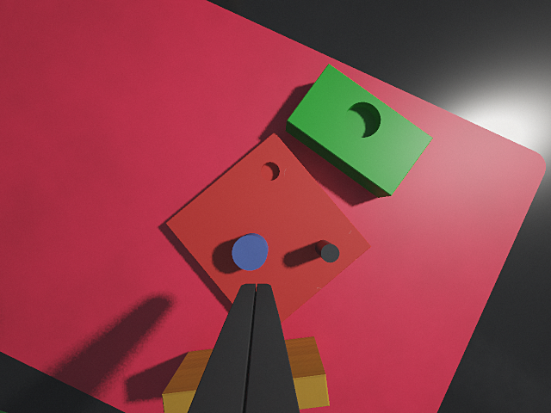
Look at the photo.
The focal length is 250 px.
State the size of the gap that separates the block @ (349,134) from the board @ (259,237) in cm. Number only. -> 0.9
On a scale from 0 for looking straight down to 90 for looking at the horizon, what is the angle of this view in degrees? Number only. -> 1
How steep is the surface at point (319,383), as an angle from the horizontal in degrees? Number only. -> 0
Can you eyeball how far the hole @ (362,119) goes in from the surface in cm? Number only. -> 0.8
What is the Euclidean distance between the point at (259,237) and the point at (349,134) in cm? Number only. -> 8.9
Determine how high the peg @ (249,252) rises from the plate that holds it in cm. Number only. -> 1.6
